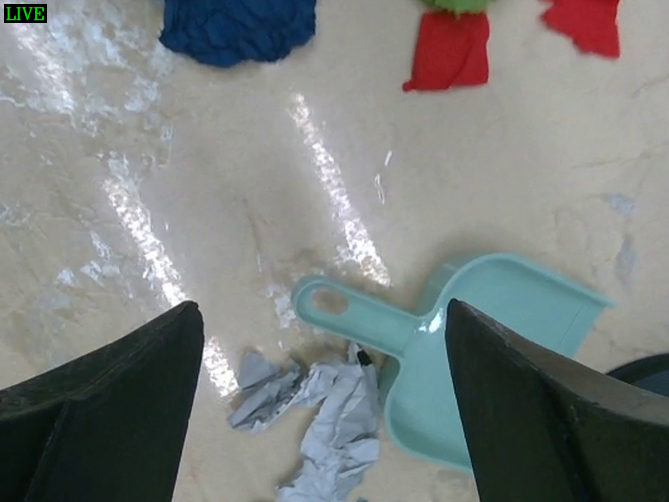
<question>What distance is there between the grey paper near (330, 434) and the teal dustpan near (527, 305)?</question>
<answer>Roughly 15.4 cm.</answer>
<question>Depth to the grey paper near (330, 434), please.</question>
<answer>About 32.2 cm from the camera.</answer>
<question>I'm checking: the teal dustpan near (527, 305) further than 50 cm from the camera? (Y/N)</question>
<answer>N</answer>
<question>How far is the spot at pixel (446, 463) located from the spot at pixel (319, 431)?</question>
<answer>Roughly 8.4 cm in a straight line.</answer>
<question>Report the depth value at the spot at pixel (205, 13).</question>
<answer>About 25.7 cm.</answer>
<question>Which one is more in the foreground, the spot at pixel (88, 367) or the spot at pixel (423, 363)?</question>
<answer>That would be the spot at pixel (88, 367).</answer>
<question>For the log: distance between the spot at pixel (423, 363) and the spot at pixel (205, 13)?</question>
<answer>Close to 24.3 cm.</answer>
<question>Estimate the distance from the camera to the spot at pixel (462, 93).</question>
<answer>29.7 cm, roughly.</answer>
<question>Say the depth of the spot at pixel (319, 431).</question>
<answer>Looks like 32.0 cm.</answer>
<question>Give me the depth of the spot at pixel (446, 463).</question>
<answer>The spot at pixel (446, 463) sits about 31.6 cm away.</answer>
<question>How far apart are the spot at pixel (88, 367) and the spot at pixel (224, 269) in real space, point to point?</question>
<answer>~20.5 cm</answer>
